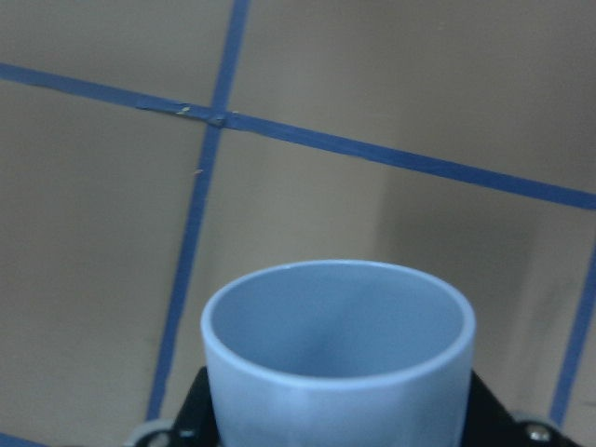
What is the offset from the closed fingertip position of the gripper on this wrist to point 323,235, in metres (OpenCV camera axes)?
(0.003, -0.051, 0.106)

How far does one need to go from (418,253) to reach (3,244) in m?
0.264

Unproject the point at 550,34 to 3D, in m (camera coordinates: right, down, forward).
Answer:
(0.147, -0.111, 0.253)

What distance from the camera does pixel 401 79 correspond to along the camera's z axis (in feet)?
0.850

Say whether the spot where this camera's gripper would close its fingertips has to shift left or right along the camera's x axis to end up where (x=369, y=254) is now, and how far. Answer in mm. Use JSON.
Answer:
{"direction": "right", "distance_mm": 31}

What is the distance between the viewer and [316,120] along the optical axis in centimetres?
26.3

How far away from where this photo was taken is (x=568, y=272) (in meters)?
0.259

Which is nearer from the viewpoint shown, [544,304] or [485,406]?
[485,406]

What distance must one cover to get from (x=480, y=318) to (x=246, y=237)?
0.152m

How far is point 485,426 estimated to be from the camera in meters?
0.117

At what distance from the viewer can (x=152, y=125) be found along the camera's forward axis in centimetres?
26.9

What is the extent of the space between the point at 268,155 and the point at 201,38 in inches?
3.22

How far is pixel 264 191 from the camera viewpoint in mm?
267

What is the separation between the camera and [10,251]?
278 mm

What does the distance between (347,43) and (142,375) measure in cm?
24.4

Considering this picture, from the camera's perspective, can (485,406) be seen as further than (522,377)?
No

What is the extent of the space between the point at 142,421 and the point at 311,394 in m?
0.206

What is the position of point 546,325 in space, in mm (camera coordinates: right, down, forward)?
(149, 62, 262)

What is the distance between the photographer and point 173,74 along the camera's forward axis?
0.874 feet

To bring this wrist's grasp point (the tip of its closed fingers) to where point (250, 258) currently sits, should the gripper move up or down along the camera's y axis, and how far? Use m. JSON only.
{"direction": "up", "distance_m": 0.036}

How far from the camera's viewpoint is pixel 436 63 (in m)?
0.257

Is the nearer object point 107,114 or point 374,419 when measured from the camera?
point 374,419

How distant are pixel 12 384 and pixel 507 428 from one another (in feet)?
0.990

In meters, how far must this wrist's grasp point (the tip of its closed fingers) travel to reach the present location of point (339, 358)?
0.054

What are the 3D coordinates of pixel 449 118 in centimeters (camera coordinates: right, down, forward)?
(8.9, -6.3, 25.9)
